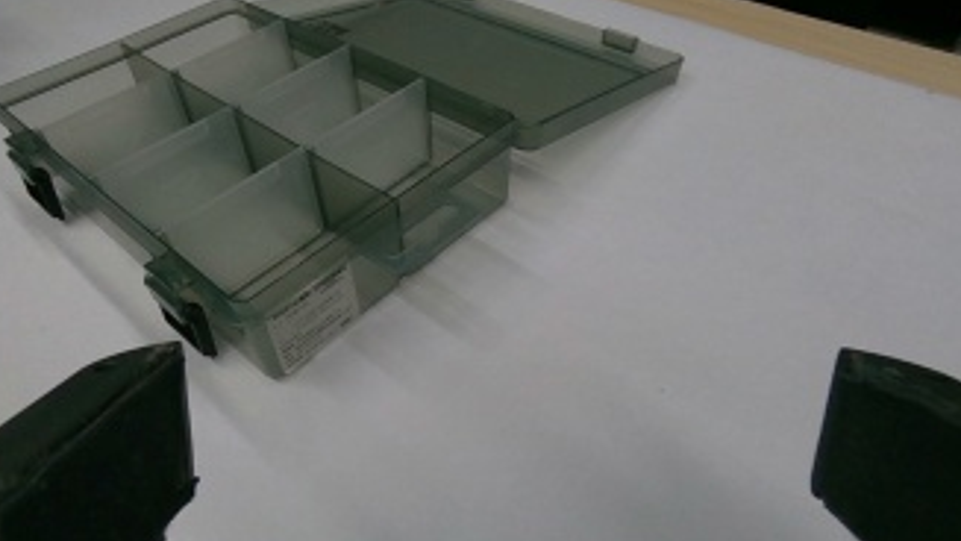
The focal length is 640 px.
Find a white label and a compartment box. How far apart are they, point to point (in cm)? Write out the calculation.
White label: pixel (321, 307), depth ≈ 21.3 cm
Compartment box: pixel (271, 177), depth ≈ 23.3 cm
Difference in the image plane ≈ 5.2 cm
Depth difference = 23.3 - 21.3 = 2.0 cm
Distance = sqrt(difference in the image plane^2 + depth difference^2) = sqrt(5.2^2 + 2.0^2) = 5.6 cm
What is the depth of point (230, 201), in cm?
22.3
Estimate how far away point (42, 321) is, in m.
0.245
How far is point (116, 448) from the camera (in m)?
0.069
